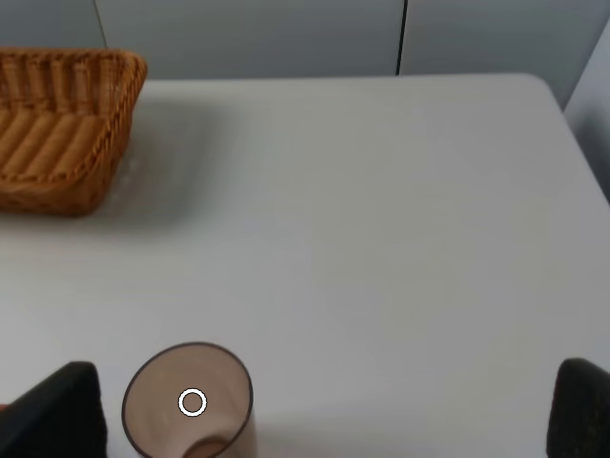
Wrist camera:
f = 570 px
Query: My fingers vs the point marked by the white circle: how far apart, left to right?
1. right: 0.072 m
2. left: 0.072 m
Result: 2. left: 0.072 m
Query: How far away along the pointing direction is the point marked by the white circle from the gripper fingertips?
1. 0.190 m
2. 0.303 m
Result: 1. 0.190 m
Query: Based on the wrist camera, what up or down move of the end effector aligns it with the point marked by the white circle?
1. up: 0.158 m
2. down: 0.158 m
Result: 2. down: 0.158 m
